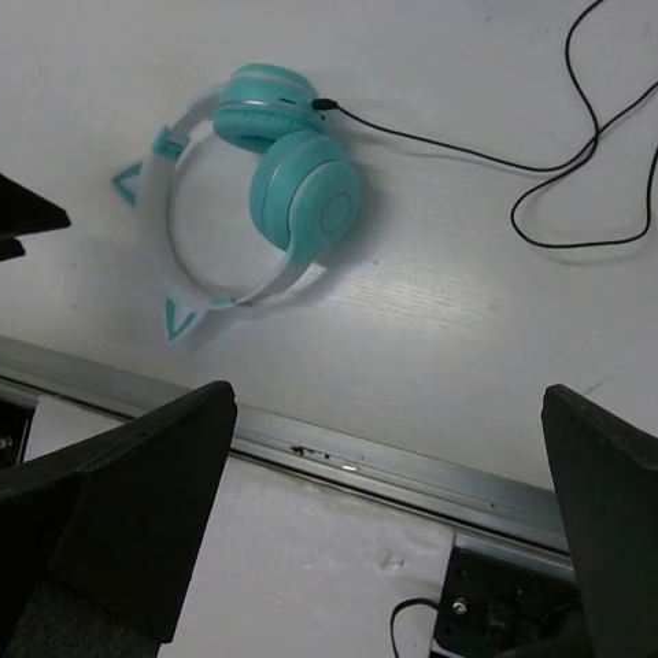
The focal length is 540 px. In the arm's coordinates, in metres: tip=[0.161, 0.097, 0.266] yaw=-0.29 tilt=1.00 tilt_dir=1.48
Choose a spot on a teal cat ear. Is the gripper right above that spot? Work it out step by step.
Teal cat ear: at (183, 318)
Spot straight below the gripper: (505, 384)
Offset right in the image ≈ -0.264 m
Offset up in the image ≈ 0.053 m
Image right, in the arm's axes = (cos(yaw), sin(yaw)) = (cos(-0.29), sin(-0.29)) = (0.958, -0.286)
Image up, in the arm's axes = (-sin(yaw), cos(yaw)) = (0.286, 0.958)
Move = offset right × image right + offset up × image up = -0.264 × (0.958, -0.286) + 0.053 × (0.286, 0.958) = (-0.238, 0.126) m
Target = tip + move = (0.161, 0.097) + (-0.238, 0.126) = (-0.077, 0.223) m
Length of the move = √((-0.238)² + 0.126²) = 0.269 m
Lined up (within 0.02 m)? 0.269 ≥ 0.02, so no
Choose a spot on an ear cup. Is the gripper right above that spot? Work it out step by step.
Ear cup: at (265, 103)
Spot straight below the gripper: (505, 384)
Offset right in the image ≈ -0.156 m
Offset up in the image ≈ 0.198 m
Image right, in the arm's axes = (cos(yaw), sin(yaw)) = (cos(-0.29), sin(-0.29)) = (0.958, -0.286)
Image up, in the arm's axes = (-sin(yaw), cos(yaw)) = (0.286, 0.958)
Move = offset right × image right + offset up × image up = -0.156 × (0.958, -0.286) + 0.198 × (0.286, 0.958) = (-0.093, 0.234) m
Target = tip + move = (0.161, 0.097) + (-0.093, 0.234) = (0.068, 0.331) m
Length of the move = √((-0.093)² + 0.234²) = 0.252 m
Lined up (within 0.02 m)? 0.252 ≥ 0.02, so no
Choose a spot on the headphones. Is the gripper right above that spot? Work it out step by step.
Headphones: at (305, 192)
Spot straight below the gripper: (505, 384)
Offset right in the image ≈ -0.125 m
Offset up in the image ≈ 0.131 m
Image right, in the arm's axes = (cos(yaw), sin(yaw)) = (cos(-0.29), sin(-0.29)) = (0.958, -0.286)
Image up, in the arm's axes = (-sin(yaw), cos(yaw)) = (0.286, 0.958)
Move = offset right × image right + offset up × image up = -0.125 × (0.958, -0.286) + 0.131 × (0.286, 0.958) = (-0.082, 0.161) m
Target = tip + move = (0.161, 0.097) + (-0.082, 0.161) = (0.079, 0.258) m
Length of the move = √((-0.082)² + 0.161²) = 0.181 m
Lined up (within 0.02 m)? 0.181 ≥ 0.02, so no
